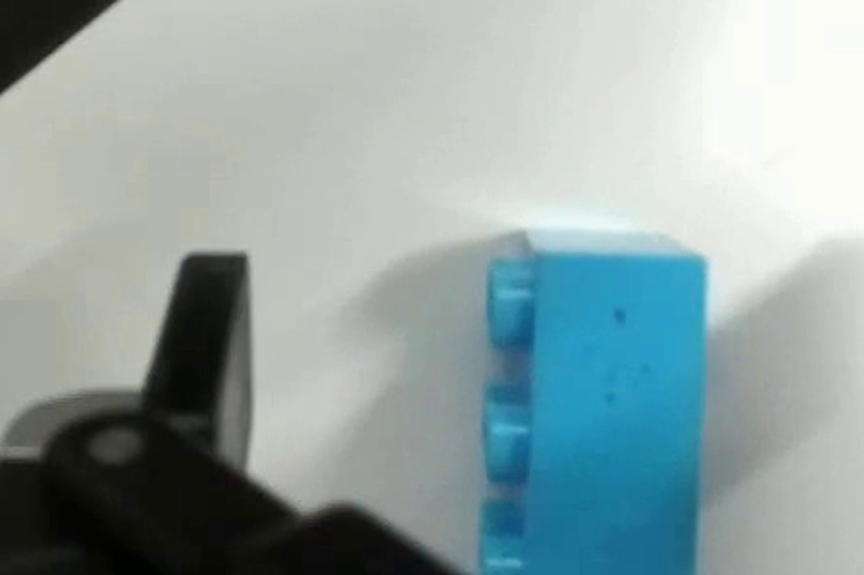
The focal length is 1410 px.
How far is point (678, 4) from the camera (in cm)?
18.8
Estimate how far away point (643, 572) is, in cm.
16.2
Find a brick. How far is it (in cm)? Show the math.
Position in the image: (614, 437)
Opposite edges: (484, 429), (702, 437)
Size in the image = sqrt((702 - 484)^2 + (437 - 429)^2) = 218 px
True size ≈ 2.5 cm
Depth = focal length * true size / size in the image = 1410 * 2.5 / 218 = 16.2 cm
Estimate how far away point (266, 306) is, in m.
0.20
